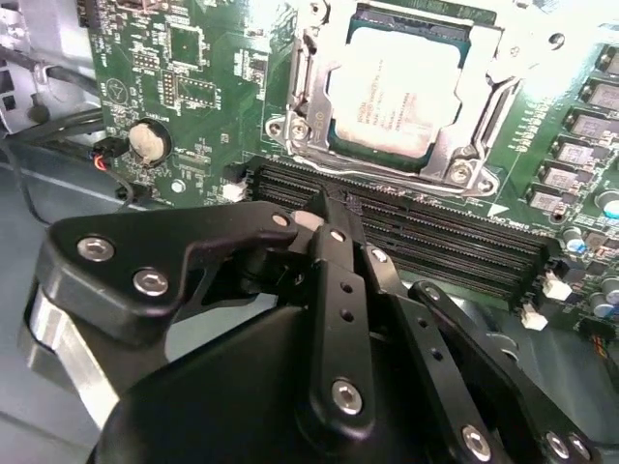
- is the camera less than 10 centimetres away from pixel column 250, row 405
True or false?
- true
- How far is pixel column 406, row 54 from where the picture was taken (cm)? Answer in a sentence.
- From the lens, pixel column 406, row 54 is about 13.5 centimetres away.
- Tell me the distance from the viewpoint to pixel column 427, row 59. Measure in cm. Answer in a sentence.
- The distance between the camera and pixel column 427, row 59 comes out to 13.4 centimetres.
